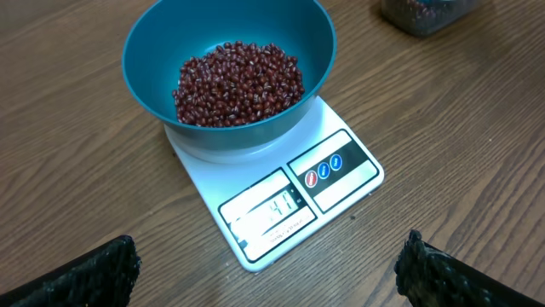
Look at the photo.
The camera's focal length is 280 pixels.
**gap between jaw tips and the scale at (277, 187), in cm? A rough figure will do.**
15

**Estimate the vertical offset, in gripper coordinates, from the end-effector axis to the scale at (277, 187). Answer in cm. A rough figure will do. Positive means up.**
-6

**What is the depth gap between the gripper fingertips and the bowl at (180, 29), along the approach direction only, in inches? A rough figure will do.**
9

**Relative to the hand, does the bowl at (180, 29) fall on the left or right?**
left

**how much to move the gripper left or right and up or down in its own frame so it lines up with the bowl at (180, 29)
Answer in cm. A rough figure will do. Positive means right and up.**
-9, 6

